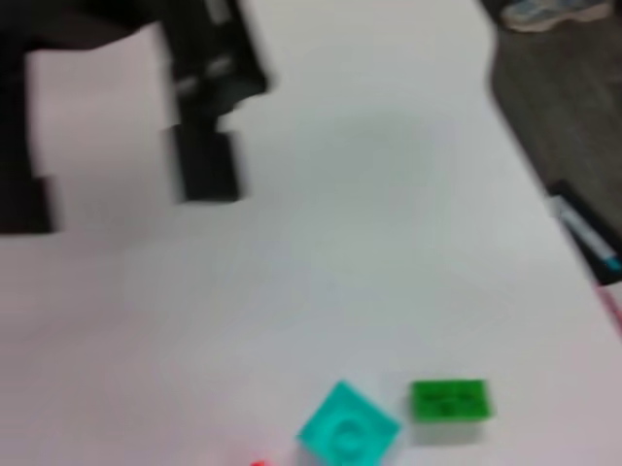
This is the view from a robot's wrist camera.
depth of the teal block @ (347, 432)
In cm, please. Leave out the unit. 25
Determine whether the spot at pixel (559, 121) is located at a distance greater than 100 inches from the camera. No
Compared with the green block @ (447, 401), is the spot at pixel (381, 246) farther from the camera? Yes
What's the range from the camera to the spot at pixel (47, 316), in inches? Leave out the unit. 11
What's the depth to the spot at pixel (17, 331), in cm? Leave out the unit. 27
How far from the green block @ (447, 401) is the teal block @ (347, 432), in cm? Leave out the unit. 4
